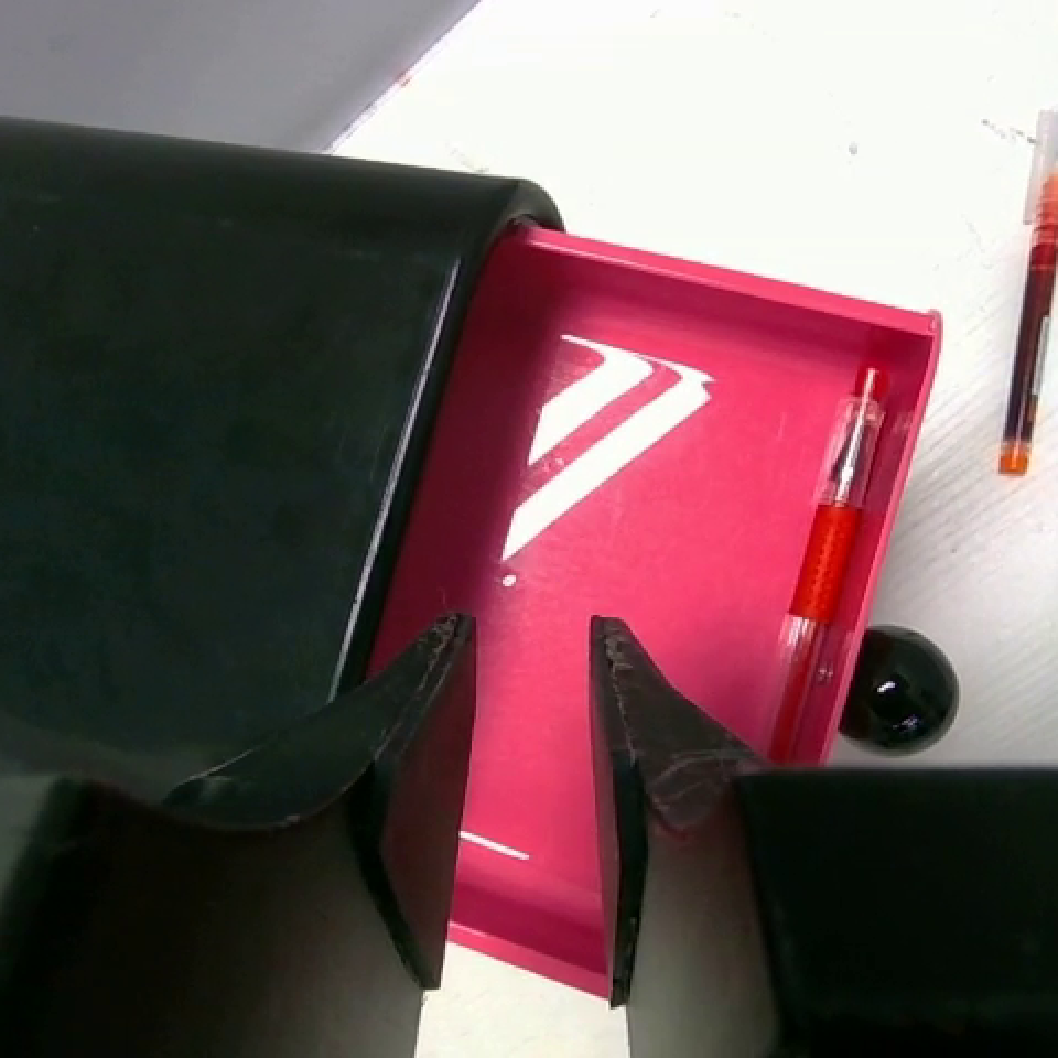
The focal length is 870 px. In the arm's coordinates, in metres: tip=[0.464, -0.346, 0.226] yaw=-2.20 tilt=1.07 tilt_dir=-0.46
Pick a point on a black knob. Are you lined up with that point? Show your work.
Black knob: at (902, 695)
Where the gripper would land if lowered vertically: (701, 659)
Offset right in the image: about 0.065 m
Offset up in the image: about -0.011 m
Image right, in the arm's axes = (cos(yaw), sin(yaw)) = (cos(-2.20), sin(-2.20)) = (-0.589, -0.808)
Image up, in the arm's axes = (-sin(yaw), cos(yaw)) = (0.808, -0.589)
Move = offset right * image right + offset up * image up = 0.065 * (-0.589, -0.808) + (-0.011) * (0.808, -0.589) = (-0.047, -0.046) m
Target = tip + move = (0.464, -0.346) + (-0.047, -0.046) = (0.417, -0.392) m
Length of the move = sqrt((-0.047)^2 + (-0.046)^2) = 0.066 m
Lined up (within 0.02 m)? 0.066 >= 0.02, so no
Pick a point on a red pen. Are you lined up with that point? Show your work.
Red pen: at (858, 419)
Where the gripper would land if lowered vertically: (701, 659)
Offset right in the image: about 0.059 m
Offset up in the image: about 0.057 m
Image right, in the arm's axes = (cos(yaw), sin(yaw)) = (cos(-2.20), sin(-2.20)) = (-0.589, -0.808)
Image up, in the arm's axes = (-sin(yaw), cos(yaw)) = (0.808, -0.589)
Move = offset right * image right + offset up * image up = 0.059 * (-0.589, -0.808) + 0.057 * (0.808, -0.589) = (0.011, -0.081) m
Target = tip + move = (0.464, -0.346) + (0.011, -0.081) = (0.475, -0.427) m
Length of the move = sqrt(0.011^2 + (-0.081)^2) = 0.082 m
Lined up (within 0.02 m)? 0.082 >= 0.02, so no
